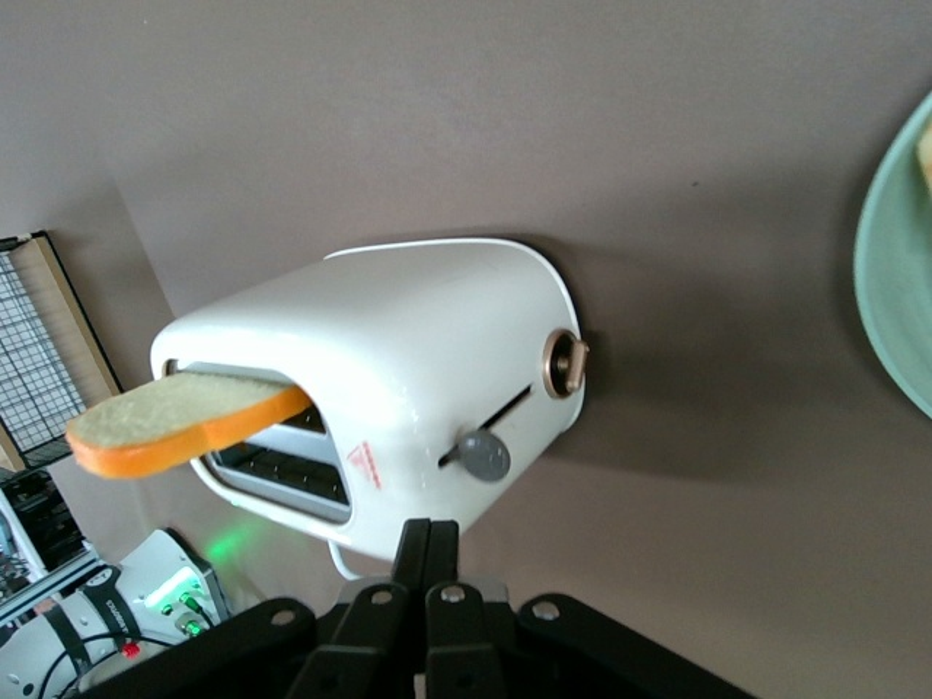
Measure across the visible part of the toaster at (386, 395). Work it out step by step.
True span: about 26.0 cm
Edges: (198, 474), (575, 318)
Span in the image = sqrt((575 - 198)^2 + (474 - 318)^2) = 408 px
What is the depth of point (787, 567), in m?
0.329
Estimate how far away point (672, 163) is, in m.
0.280
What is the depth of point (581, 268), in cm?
33.0
